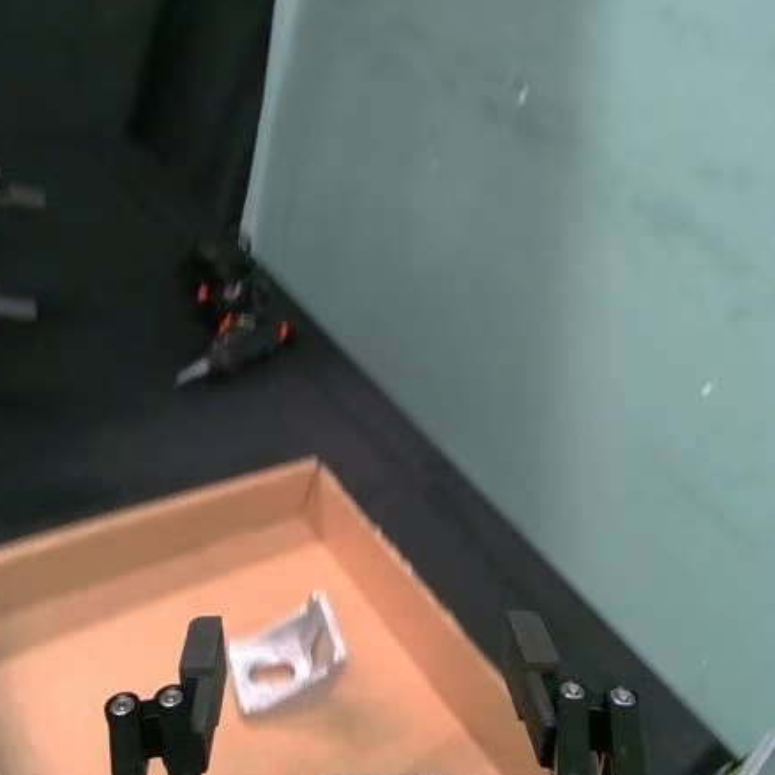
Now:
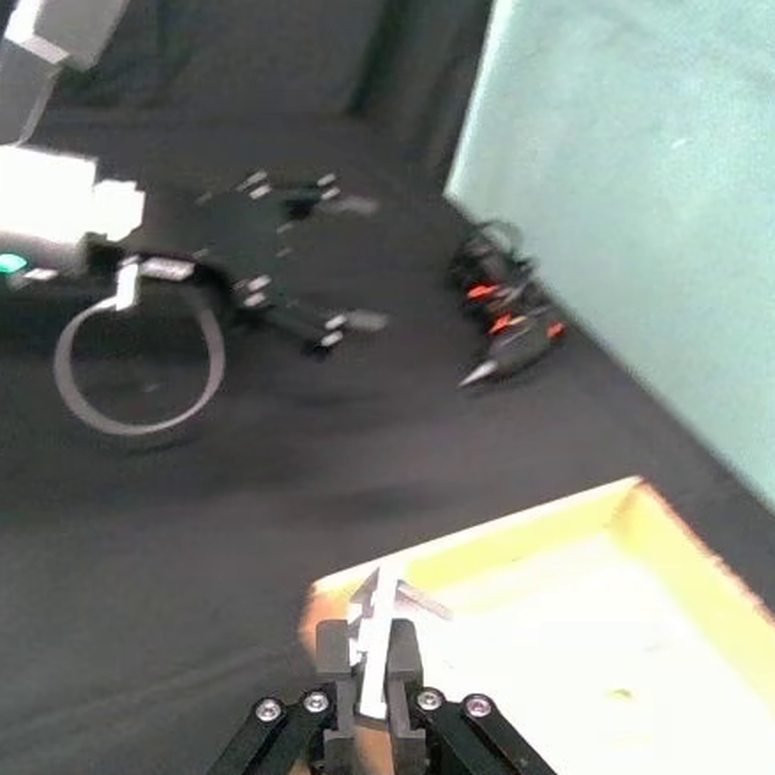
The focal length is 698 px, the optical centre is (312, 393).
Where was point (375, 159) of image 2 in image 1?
[137, 175]
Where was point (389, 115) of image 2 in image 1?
[177, 140]
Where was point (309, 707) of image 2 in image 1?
on the gripper
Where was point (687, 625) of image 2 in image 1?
[364, 600]
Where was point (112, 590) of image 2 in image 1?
out of view
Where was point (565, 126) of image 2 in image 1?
[343, 152]
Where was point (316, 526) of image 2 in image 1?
out of view
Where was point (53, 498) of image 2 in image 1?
out of view
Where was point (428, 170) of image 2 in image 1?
[222, 195]
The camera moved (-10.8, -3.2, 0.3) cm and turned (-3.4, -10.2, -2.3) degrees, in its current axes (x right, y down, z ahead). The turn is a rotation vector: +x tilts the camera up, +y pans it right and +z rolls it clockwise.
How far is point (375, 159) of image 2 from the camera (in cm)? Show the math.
Match in image 1: (137, 175)
Lens distortion: small
With the camera's turn undone = (137, 175) rotated by (3.4, 10.2, 2.3) degrees = (272, 131)
Shift in x = 272 - 375 = -103 px
Pixels from centre = 272 - 312 = -40 px
Depth = (focal length × move right - pixels from centre × move ahead) / shift = (698 × (-10.8) - (-40) × 0.3) / (-103) = (-7538.4 - (-12)) / (-103) = -7526.4 / (-103) = 73.1 cm
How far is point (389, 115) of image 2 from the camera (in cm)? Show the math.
Match in image 1: (177, 140)
Lens distortion: small
With the camera's turn undone = (177, 140) rotated by (3.4, 10.2, 2.3) degrees = (312, 94)
Shift in x = 312 - 389 = -77 px
Pixels from centre = 312 - 312 = 0 px
Depth = (focal length × move right - pixels from centre × move ahead) / shift = (698 × (-10.8) - 0 × 0.3) / (-77) = (-7538.4 - 0) / (-77) = -7538.4 / (-77) = 97.9 cm
